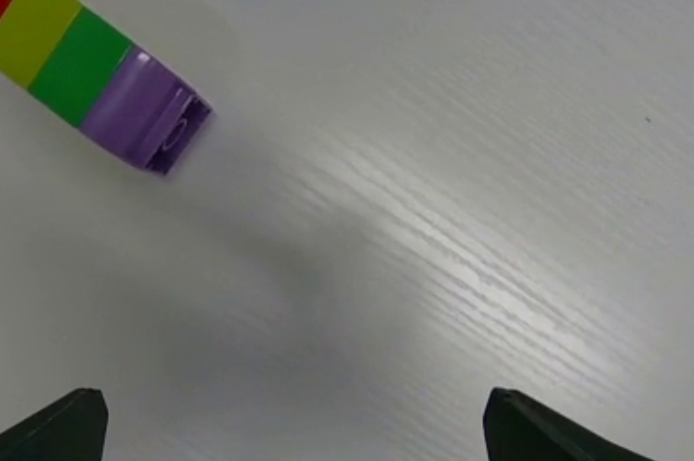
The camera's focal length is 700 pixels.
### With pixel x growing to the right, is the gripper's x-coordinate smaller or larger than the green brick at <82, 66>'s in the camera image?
Larger

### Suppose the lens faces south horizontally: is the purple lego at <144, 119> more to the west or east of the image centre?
East

